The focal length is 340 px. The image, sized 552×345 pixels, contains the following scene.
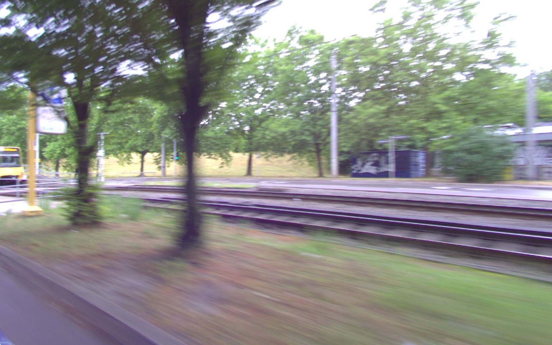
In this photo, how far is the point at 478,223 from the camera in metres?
7.70

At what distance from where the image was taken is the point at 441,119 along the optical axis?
77.7ft

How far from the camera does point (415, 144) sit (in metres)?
39.9

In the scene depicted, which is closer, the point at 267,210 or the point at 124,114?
the point at 124,114

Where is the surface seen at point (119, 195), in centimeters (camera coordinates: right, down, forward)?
(-467, 66, 977)

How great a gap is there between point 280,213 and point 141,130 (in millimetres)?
37063

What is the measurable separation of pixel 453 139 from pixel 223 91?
2144 centimetres

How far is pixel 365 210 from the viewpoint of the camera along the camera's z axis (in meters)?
10.4

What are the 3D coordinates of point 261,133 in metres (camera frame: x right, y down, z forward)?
(-1.40, -3.71, 32.62)

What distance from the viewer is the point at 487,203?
11.7 metres

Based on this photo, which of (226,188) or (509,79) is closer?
(226,188)

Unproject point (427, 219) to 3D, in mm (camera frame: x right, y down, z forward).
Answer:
(3610, 1086, 8282)

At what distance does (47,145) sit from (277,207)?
175ft

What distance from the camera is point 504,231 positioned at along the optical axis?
6713mm

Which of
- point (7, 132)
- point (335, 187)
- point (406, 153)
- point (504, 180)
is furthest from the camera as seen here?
point (7, 132)

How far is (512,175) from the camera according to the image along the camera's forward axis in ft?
69.8

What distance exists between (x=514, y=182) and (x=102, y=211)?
21.7m

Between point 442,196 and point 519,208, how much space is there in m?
2.94

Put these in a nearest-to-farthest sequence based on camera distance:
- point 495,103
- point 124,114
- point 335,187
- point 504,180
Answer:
point 124,114, point 335,187, point 504,180, point 495,103

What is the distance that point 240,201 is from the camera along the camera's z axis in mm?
13327

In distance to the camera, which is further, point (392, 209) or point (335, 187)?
point (335, 187)

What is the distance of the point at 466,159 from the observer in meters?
20.9

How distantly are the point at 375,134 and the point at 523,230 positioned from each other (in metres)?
19.6
